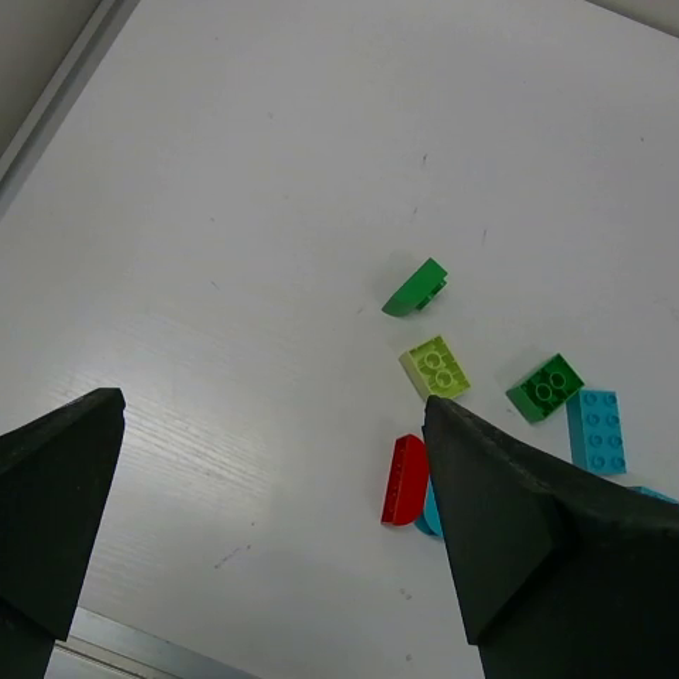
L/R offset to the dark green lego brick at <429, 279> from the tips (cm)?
Right by 10.8 cm.
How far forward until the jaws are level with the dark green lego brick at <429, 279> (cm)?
22.7 cm.
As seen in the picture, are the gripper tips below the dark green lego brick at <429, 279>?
Yes.
